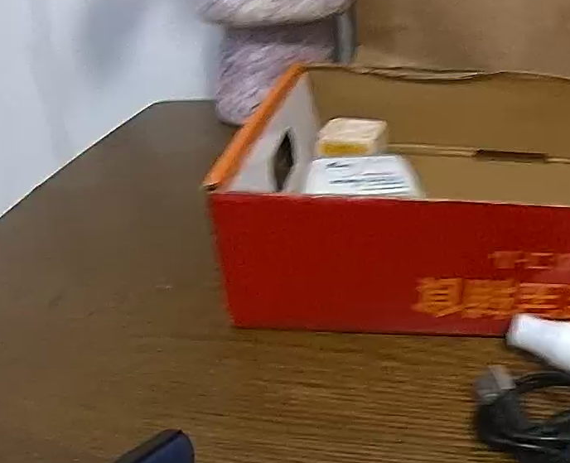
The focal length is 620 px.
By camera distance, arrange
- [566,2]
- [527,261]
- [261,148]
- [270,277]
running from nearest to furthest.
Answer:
1. [527,261]
2. [270,277]
3. [261,148]
4. [566,2]

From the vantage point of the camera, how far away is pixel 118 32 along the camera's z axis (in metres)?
0.657

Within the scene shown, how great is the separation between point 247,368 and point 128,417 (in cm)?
5.6

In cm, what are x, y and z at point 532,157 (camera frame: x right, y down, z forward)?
(18.8, -5.9, 44.7)

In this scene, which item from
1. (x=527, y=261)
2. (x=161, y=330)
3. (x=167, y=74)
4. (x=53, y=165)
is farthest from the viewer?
(x=53, y=165)

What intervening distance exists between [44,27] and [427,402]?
647 millimetres

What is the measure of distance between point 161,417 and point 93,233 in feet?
0.591

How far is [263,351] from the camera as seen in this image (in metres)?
0.272

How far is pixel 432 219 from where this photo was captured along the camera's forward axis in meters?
0.239

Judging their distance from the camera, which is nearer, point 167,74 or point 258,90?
point 258,90

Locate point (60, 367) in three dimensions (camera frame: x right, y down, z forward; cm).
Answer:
(-10.6, 6.1, 27.2)

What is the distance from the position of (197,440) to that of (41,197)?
0.939ft

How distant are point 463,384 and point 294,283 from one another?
84 millimetres

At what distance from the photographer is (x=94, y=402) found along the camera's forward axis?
0.250 meters

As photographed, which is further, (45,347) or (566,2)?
(566,2)

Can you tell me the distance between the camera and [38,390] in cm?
25.9

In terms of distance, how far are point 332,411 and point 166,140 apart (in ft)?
1.150

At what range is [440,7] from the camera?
0.483 metres

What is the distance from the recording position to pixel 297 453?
0.218 meters

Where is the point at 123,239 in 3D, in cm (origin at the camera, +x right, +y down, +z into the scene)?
(-10.0, 0.4, 37.6)

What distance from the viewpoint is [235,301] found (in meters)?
0.280

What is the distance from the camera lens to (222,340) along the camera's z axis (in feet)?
0.924
